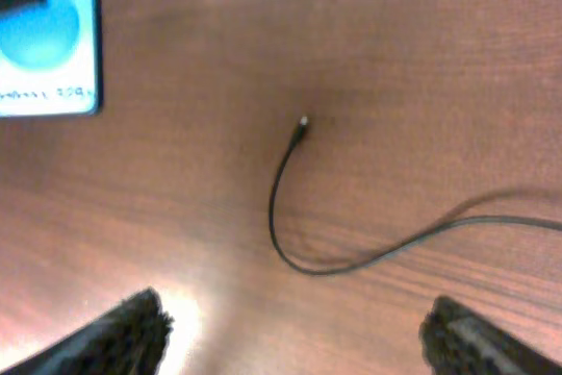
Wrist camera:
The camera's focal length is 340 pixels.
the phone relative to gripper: left by 16.2 centimetres, up by 4.5 centimetres, forward by 14.5 centimetres
